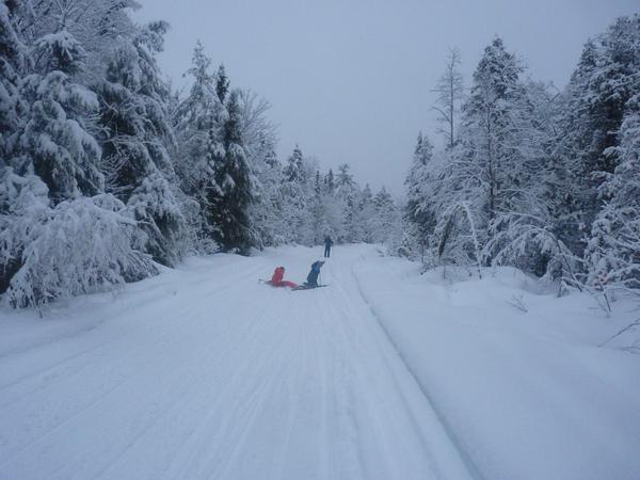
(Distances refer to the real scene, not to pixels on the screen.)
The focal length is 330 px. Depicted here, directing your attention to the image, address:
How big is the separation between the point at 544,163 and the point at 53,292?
16.5 metres

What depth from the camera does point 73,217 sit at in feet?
16.3

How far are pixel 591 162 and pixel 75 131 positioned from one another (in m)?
16.7

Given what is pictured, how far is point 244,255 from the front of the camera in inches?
757

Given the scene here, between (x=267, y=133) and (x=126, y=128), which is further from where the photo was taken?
(x=267, y=133)

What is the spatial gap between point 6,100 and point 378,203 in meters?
64.2

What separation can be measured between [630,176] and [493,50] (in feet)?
36.3

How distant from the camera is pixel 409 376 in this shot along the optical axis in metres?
4.53

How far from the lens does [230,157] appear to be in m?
17.7

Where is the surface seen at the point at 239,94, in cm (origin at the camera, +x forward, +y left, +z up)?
(1883, 465, 841)

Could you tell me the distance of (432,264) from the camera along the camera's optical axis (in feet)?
40.3

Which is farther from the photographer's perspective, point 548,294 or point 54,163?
point 548,294

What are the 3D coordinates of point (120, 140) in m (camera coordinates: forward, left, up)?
(10.20, 6.26, 3.12)

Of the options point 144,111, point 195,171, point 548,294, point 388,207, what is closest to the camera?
point 548,294

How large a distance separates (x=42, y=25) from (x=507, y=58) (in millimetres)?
18309

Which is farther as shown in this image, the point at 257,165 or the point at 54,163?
the point at 257,165

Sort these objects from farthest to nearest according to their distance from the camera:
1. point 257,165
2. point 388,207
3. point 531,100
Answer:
1. point 388,207
2. point 257,165
3. point 531,100

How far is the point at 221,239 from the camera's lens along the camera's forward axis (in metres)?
18.6

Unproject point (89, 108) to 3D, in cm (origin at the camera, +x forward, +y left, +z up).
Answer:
(656, 465, 265)

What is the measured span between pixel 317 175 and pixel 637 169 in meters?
52.5

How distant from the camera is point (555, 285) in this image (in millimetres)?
9352

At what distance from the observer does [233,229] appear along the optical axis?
1866 centimetres

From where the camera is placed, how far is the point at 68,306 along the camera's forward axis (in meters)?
5.73
